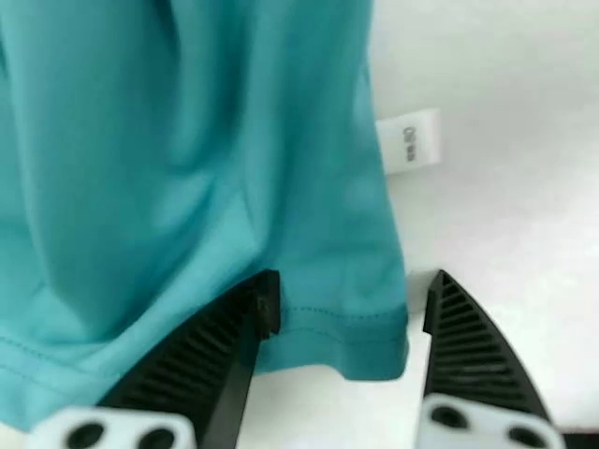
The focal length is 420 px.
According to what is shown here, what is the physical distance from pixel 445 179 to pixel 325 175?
31mm

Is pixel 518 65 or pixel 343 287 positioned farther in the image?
pixel 343 287

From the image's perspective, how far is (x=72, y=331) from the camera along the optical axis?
12.6 cm

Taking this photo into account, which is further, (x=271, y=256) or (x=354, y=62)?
(x=271, y=256)

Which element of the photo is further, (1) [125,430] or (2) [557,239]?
(2) [557,239]

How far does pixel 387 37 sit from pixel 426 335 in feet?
0.27

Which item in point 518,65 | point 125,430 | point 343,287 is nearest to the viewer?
point 125,430

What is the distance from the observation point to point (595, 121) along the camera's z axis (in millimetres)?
102

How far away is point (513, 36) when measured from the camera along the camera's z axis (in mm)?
95

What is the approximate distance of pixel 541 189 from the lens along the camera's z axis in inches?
4.28

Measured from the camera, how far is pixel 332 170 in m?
0.11

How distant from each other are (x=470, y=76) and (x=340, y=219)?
1.82 inches

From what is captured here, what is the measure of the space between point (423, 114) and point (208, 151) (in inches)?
2.20

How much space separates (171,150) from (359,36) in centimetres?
5.5

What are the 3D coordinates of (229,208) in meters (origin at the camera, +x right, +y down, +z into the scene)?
(-0.019, -0.004, 0.116)

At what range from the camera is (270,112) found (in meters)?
0.10

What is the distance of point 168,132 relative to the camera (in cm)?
11.0

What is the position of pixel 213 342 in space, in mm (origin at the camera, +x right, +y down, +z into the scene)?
(-19, 27, 97)

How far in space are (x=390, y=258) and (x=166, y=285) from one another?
0.07 m

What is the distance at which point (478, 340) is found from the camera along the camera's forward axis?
0.10m

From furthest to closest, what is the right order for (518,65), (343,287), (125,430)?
(343,287) → (518,65) → (125,430)

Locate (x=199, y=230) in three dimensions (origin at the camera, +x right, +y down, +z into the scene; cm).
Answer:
(-2.8, 0.2, 12.0)

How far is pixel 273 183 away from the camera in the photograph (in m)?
0.11
